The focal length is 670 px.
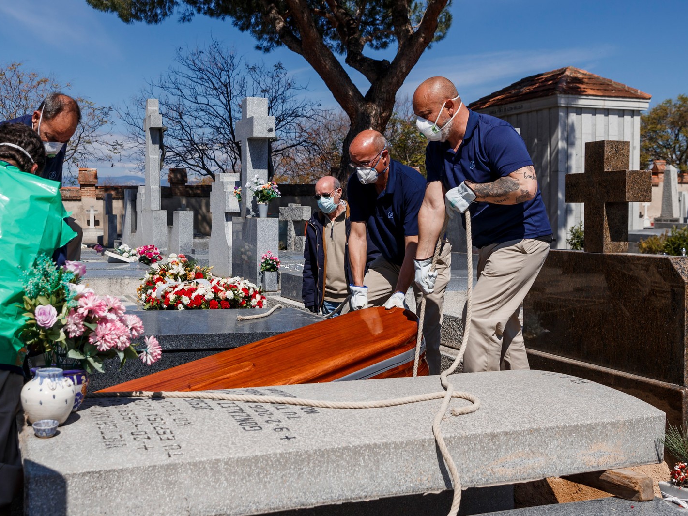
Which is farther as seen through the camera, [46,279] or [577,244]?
[577,244]

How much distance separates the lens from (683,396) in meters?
3.21

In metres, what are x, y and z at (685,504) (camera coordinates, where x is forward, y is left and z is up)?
(2.70, -1.39, -1.01)

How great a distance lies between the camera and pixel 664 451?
3063 millimetres

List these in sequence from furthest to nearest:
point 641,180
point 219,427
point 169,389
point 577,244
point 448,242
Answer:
point 577,244, point 448,242, point 641,180, point 169,389, point 219,427

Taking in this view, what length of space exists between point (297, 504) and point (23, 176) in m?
1.46

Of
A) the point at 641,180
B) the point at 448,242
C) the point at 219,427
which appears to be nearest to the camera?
the point at 219,427

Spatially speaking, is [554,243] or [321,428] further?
[554,243]

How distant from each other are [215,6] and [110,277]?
1032cm

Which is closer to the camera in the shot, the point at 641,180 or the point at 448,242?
the point at 641,180

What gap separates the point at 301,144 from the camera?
2753 cm

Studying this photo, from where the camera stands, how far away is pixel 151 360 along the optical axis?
2518 millimetres

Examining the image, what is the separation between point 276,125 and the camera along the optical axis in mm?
26962

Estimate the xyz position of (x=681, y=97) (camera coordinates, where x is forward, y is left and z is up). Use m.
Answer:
(41.02, -20.94, 9.99)

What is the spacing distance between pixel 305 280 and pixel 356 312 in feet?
5.32

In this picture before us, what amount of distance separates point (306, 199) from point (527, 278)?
1950 cm

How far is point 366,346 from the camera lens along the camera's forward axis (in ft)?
10.7

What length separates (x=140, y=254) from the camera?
10964 mm

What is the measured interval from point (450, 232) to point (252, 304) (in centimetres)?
421

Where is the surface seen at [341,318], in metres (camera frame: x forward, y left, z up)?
(3.84, 0.02, -0.35)

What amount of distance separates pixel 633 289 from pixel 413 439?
6.34ft

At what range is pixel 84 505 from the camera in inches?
72.4

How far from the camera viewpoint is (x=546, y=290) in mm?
4128
